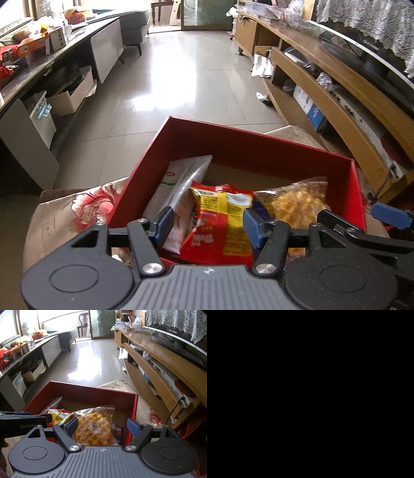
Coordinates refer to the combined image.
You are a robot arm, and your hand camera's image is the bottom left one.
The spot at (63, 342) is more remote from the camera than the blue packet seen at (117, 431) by 104.3 cm.
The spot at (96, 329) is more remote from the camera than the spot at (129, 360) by 122.9 cm.
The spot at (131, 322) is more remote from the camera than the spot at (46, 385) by 58.0 cm.
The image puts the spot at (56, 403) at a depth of 24.9 cm.
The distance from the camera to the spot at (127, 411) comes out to 24.8 cm.
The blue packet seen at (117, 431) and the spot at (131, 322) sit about 120.0 cm from each other.
